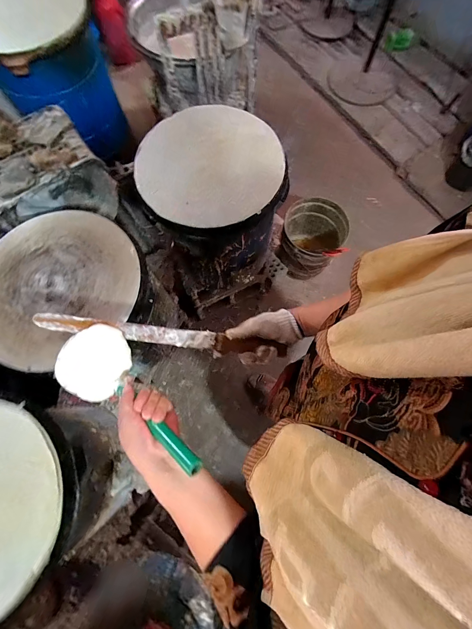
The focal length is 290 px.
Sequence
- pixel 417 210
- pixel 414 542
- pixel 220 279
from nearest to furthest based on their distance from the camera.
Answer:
pixel 414 542 → pixel 220 279 → pixel 417 210

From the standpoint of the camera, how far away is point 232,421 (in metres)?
1.320

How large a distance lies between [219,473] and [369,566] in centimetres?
122.0

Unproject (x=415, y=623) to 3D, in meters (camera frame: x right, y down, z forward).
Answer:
(0.082, 0.141, 0.130)

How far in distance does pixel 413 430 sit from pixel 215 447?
4.092 feet

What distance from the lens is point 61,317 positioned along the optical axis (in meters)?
0.492

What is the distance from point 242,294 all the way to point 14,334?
0.980 metres

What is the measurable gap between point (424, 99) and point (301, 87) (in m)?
0.609

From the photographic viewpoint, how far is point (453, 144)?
1.429 metres

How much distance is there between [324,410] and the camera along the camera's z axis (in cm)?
27.7

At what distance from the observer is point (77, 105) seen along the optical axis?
95.2 centimetres

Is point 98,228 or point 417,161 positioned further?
point 417,161

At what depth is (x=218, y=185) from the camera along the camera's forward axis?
27.84 inches

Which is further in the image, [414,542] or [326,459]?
[326,459]

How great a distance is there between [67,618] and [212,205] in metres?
1.189

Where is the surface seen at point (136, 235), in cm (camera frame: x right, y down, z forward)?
(-41.7, -33.2, 119.8)

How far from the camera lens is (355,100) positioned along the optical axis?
4.784 ft

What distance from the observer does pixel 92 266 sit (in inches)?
25.58

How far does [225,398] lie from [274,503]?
1132mm

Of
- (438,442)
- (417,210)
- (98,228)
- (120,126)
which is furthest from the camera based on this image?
(417,210)

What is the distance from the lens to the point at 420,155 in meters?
1.453

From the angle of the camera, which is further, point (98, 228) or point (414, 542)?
point (98, 228)

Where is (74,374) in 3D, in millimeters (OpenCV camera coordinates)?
(-261, 97, 463)
